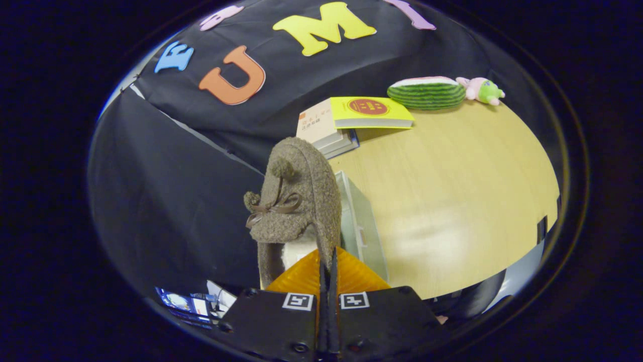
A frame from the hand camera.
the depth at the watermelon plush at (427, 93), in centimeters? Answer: about 36.5 cm
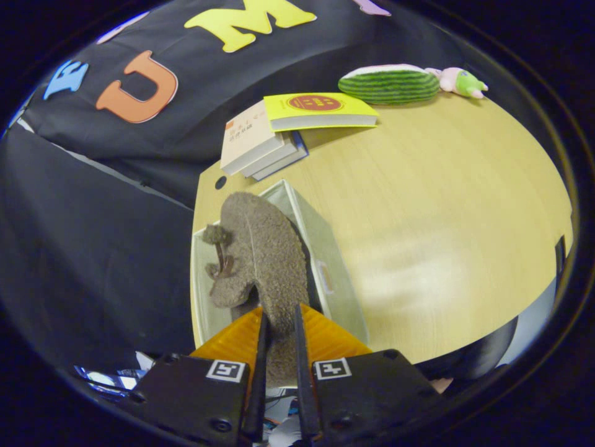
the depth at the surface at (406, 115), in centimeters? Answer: about 38.6 cm
